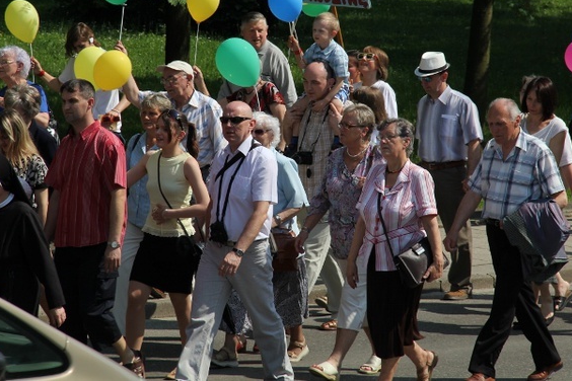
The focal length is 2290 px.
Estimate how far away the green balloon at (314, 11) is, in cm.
2468.0
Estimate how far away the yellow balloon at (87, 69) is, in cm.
1978.1
